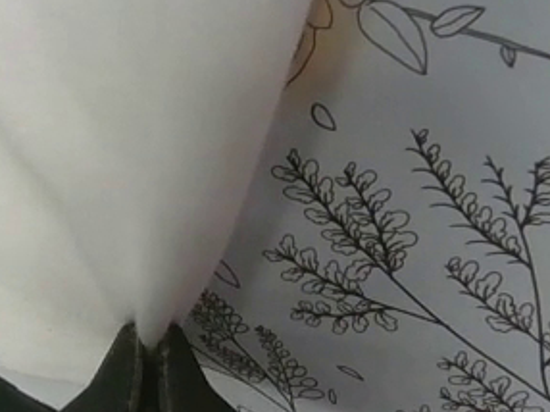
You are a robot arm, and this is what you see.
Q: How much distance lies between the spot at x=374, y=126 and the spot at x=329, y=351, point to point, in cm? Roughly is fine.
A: Around 5 centimetres.
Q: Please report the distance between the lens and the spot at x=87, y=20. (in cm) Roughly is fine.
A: I'd say 12 centimetres.
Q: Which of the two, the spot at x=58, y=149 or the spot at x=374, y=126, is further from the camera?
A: The spot at x=58, y=149 is the farther one.
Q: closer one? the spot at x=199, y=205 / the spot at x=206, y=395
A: The spot at x=206, y=395 is closer.
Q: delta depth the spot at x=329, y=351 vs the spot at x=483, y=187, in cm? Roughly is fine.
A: 3 centimetres, approximately.
